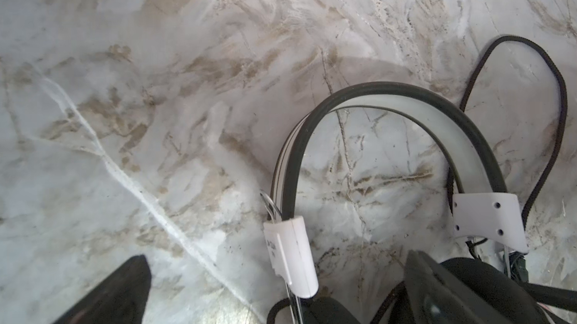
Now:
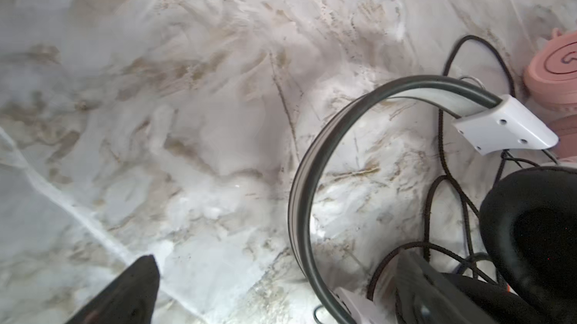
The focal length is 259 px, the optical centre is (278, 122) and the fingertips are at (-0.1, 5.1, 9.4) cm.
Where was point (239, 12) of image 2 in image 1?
[291, 10]
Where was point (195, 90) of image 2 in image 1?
[249, 88]
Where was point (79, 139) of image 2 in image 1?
[147, 131]
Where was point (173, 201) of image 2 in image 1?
[226, 193]
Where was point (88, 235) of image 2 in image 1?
[152, 219]
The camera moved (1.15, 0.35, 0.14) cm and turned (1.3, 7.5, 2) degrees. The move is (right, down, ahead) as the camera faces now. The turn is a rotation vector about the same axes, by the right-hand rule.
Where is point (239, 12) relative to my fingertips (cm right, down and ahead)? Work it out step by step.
In image 1: (291, 10)
Lens distortion: small, but non-square pixels can throw off triangulation
Estimated depth ≈ 19.8 cm
Right of the camera ≈ -3.0 cm
Down from the camera ≈ -7.9 cm
From the fingertips = (right, down, depth) - fingertips = (-3.0, -7.9, 19.8) - (-0.1, 5.1, 9.4) = (-2.9, -13.0, 10.4) cm
Is that point where the fingertips would close? no
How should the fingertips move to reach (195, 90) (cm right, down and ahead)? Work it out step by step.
In image 1: (249, 88)
Lens distortion: small
Corrected for the turn = (249, 88) rotated by (-1.3, -7.5, -2) degrees = (213, 95)
Disparity in x = 213 - 195 = 18 px
Pixels from centre = 213 - 278 = -65 px
Depth = (focal length × move right - pixels from centre × move ahead) / disparity = (259 × 1.15 - (-65) × 0.14) / 18 = (297.85 - (-9.1)) / 18 = 306.95 / 18 = 17.1 cm
Right of the camera = (x - centre x) × depth / focal length = (195 - 278) × 17.1 / 259 = -5.5 cm
Down from the camera = (y - centre y) × depth / focal length = (90 - 122) × 17.1 / 259 = -2.1 cm
From the fingertips = (right, down, depth) - fingertips = (-5.5, -2.1, 17.1) - (-0.1, 5.1, 9.4) = (-5.4, -7.2, 7.7) cm
Is that point where the fingertips would close? no
